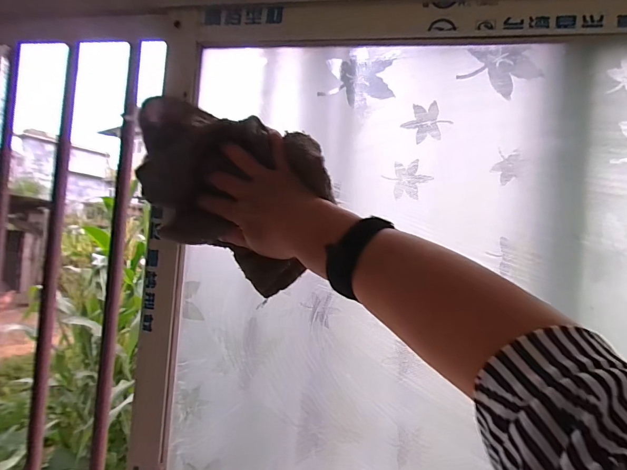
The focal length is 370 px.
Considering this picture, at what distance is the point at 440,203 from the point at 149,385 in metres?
0.370

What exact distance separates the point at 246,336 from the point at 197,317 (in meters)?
0.060

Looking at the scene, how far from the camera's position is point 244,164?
0.393 m

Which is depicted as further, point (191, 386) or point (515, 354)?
point (191, 386)

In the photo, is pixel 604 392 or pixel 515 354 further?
pixel 515 354

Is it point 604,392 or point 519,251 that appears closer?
point 604,392

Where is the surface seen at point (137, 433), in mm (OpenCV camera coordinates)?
(-194, 218, 412)

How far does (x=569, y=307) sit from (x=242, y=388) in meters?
0.345

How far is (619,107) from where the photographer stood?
1.192 feet

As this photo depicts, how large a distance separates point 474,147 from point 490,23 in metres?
0.121

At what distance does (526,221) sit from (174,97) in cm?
39.8

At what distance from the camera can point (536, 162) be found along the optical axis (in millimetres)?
374

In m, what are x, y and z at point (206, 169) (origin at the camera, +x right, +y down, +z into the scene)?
(-0.116, -0.070, 0.405)

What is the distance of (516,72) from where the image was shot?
1.246ft

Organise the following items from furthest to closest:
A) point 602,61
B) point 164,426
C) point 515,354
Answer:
point 164,426, point 602,61, point 515,354

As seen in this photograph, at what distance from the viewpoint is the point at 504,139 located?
380 millimetres

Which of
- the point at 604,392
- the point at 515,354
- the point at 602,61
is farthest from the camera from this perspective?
the point at 602,61

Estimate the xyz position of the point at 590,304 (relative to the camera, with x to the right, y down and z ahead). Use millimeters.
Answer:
(268, 68, 362)

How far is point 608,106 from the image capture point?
366 mm

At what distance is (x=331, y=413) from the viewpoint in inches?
15.50

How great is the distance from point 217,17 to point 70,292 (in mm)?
2105

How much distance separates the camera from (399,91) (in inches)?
15.70

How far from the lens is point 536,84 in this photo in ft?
1.235
